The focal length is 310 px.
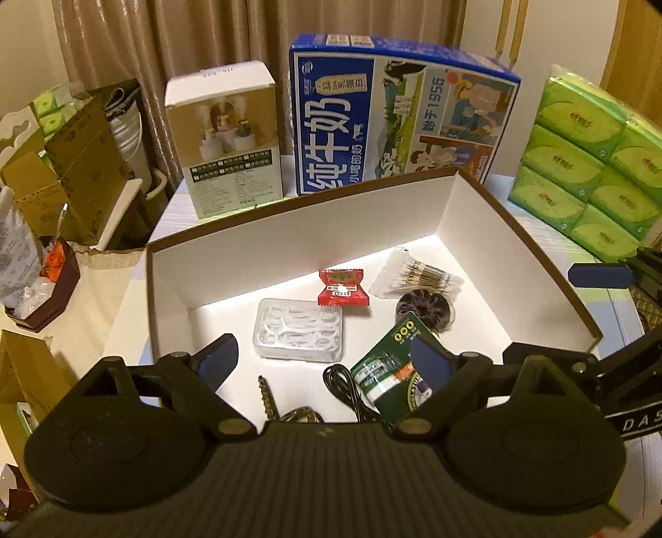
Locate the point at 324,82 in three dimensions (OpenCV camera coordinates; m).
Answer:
(-0.001, -0.204, 0.307)

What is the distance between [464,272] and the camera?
1.202 feet

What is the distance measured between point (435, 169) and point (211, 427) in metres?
0.32

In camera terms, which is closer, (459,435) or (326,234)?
(459,435)

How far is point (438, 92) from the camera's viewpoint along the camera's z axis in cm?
30.4

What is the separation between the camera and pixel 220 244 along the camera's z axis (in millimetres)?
273

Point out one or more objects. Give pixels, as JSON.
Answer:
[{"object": "coiled black cable", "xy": [344, 387]}]

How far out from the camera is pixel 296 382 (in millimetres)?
284

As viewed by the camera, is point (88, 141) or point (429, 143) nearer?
point (429, 143)

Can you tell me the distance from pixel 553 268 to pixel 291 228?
25.7cm

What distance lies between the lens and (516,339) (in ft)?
0.97

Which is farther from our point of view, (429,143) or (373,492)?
(429,143)

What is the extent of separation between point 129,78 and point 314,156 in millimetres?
1346

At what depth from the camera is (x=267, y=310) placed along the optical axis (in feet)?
0.99

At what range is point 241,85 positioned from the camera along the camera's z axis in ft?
1.00

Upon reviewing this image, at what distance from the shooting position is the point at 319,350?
284mm

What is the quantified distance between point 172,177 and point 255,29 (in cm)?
85.4

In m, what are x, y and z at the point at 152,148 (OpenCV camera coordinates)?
(-0.856, -0.562, 1.276)
